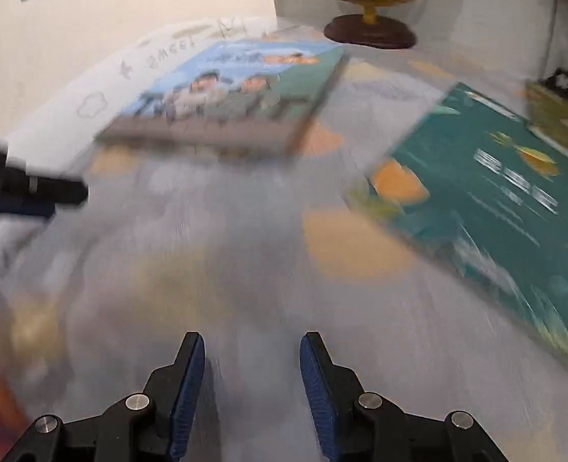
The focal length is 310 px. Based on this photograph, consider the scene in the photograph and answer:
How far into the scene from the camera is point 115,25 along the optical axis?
3.657 feet

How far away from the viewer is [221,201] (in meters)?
0.165

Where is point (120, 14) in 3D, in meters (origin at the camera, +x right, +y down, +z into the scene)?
(-0.747, -1.093, 1.108)

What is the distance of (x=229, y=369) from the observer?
0.110 m

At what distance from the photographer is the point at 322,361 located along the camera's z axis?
3.60 inches

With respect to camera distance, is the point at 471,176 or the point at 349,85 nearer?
the point at 471,176

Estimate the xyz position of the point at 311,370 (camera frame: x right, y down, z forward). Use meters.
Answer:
(0.010, 0.044, 0.093)

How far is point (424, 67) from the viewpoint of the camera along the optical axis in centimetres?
28.2

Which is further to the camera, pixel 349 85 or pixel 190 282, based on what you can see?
pixel 349 85

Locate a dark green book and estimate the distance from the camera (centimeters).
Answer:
(508, 206), 15.1 centimeters

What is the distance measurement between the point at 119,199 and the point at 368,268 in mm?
150

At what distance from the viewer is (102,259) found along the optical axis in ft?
0.483

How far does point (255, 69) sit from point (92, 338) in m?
0.248

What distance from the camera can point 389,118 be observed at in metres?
0.208

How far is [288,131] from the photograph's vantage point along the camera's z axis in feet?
0.618

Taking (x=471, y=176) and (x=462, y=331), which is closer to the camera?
(x=462, y=331)

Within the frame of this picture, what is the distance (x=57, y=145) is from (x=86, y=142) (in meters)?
0.054

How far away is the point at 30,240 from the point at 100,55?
144.6cm
